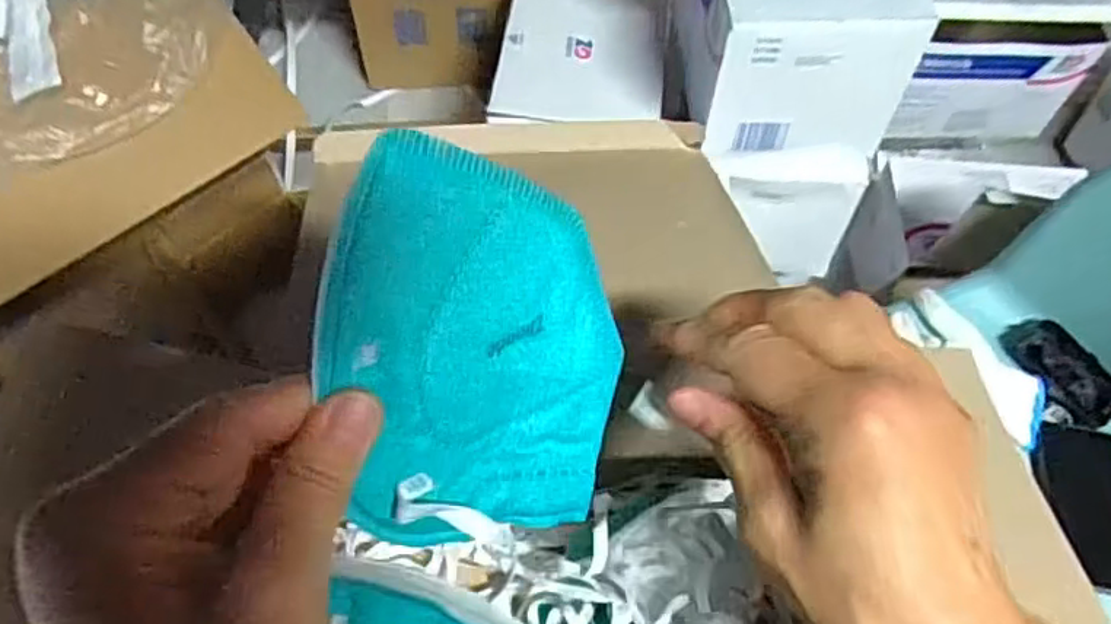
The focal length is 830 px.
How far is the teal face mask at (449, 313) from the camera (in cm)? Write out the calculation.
Edge pixels: (423, 131), (423, 547)
True size ≈ 12.7 cm
Apparent size = 547 − 131 = 416 px
Depth = focal length × true size ÷ apparent size = 830 × 12.7 ÷ 416 = 25.3 cm
